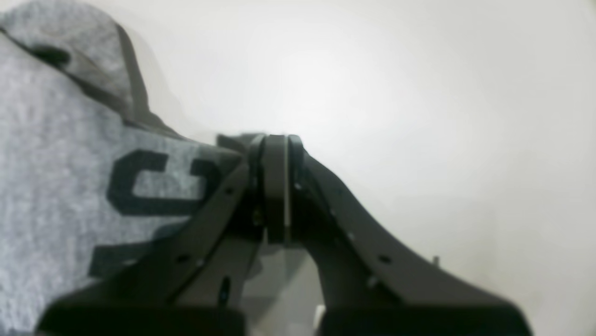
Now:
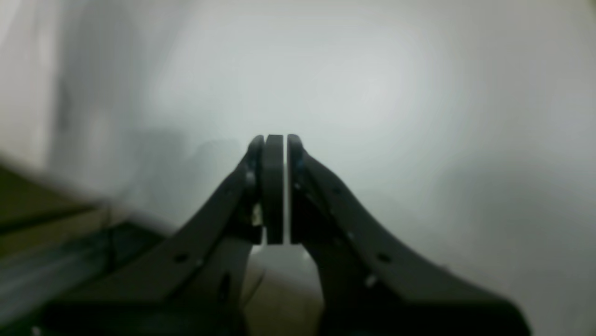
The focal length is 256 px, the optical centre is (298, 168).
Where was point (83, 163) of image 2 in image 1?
out of view
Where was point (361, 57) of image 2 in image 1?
out of view
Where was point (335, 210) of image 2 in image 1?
on the gripper
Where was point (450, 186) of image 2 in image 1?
out of view
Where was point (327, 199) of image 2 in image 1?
on the gripper
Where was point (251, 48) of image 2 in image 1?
out of view
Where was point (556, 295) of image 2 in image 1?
out of view
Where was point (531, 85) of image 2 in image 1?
out of view
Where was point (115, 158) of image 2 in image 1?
out of view
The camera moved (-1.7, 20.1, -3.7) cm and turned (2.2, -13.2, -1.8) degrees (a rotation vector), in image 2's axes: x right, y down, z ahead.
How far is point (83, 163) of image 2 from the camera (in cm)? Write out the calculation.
Match in image 1: out of view, so can't triangulate
Depth by eye: about 21.9 cm
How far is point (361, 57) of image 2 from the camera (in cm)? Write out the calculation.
Match in image 1: out of view, so can't triangulate
Depth by eye: about 16.4 cm
